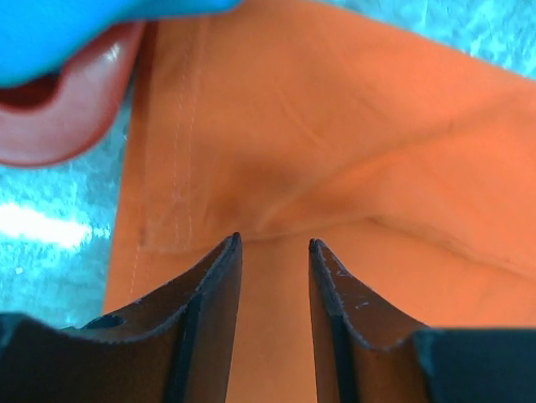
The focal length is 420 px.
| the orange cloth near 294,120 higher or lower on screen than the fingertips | higher |
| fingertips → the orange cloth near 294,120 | 2.8 inches |
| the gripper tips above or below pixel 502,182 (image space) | below |
